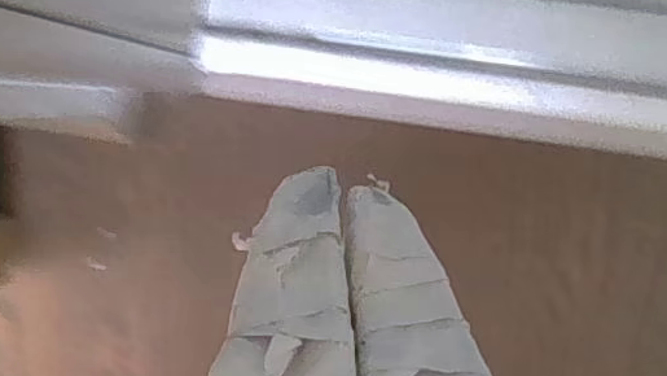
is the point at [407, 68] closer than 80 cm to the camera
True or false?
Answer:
True.
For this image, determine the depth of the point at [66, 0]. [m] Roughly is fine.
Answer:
Roughly 0.28 m.
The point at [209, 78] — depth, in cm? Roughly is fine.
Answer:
Roughly 48 cm.
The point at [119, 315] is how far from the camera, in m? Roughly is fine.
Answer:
Roughly 0.55 m.
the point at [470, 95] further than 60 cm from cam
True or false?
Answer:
False.
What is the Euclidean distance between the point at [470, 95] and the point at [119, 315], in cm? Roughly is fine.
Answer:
Roughly 27 cm.
